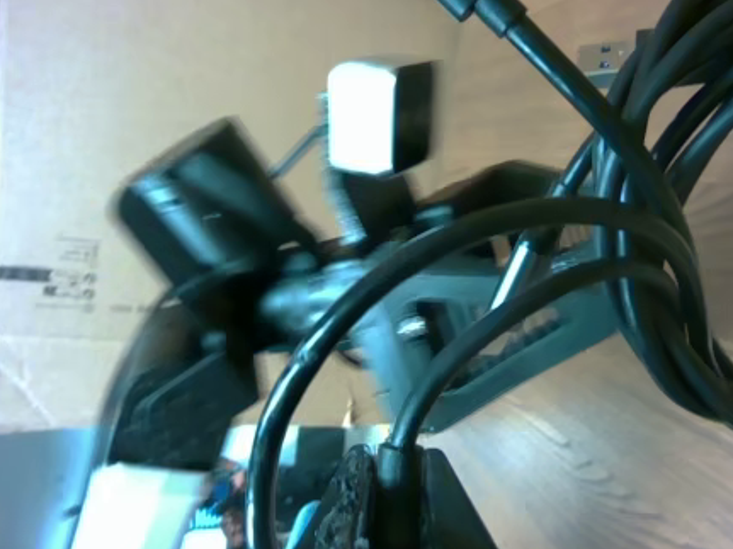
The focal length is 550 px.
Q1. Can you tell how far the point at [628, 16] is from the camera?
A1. Close to 21 inches.

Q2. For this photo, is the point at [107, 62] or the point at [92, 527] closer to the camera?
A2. The point at [92, 527], it seems.

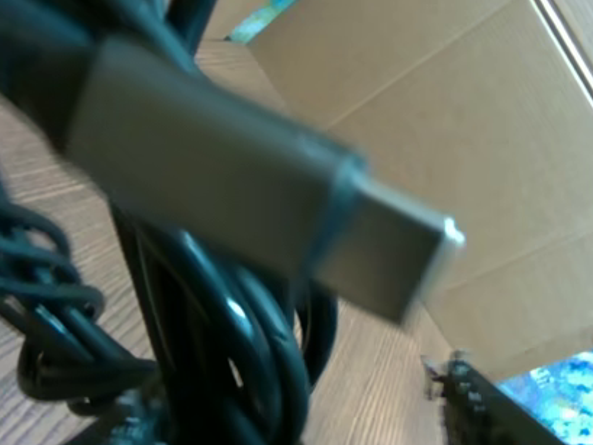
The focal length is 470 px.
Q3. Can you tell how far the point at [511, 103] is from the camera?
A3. Close to 29 inches.

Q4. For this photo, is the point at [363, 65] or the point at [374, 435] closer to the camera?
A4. The point at [374, 435], it seems.

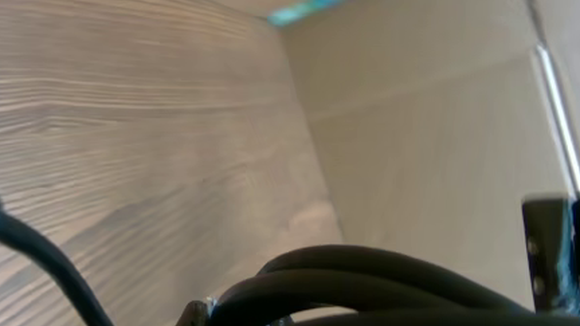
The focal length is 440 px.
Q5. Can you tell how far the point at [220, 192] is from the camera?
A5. Close to 22 inches.

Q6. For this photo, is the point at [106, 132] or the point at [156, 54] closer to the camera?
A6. The point at [106, 132], it seems.

